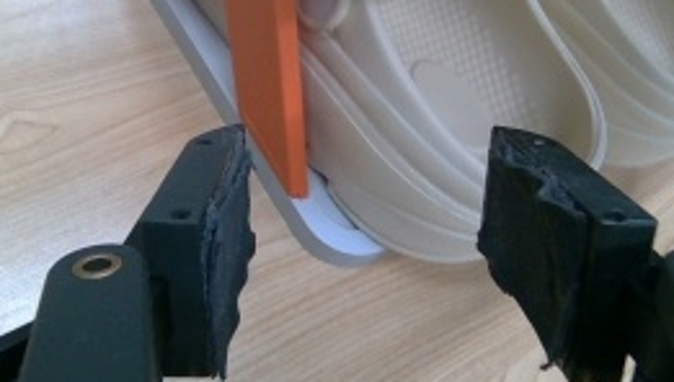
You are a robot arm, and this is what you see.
1. What is the true 3D distance from the cream clogs at <489, 47> to the spot at <55, 86>? Answer in millimetres.
157
2. What is the true 3D distance from the spot at <646, 63> to the spot at <295, 27>? Answer in millimetres.
136
3. What is the true 3D distance from the spot at <68, 318> to the spot at <455, 117>? Answer in millimetres.
155
4. What is the true 3D distance from the spot at <321, 349> to the spot at <143, 187>? Answer in millimetres.
81
5. how far away is the spot at <455, 117> from the camera in this shot
Answer in millimetres.
194
6. Guess how far the cream clogs at <489, 47> is from the lens. Answer in millimetres.
205
7. Would you say the spot at <321, 349> lies more than 300 millimeters from where the camera is?
No
8. Check the photo: how much farther is the spot at <55, 86> than the spot at <295, 27>? Answer in millimetres.
31
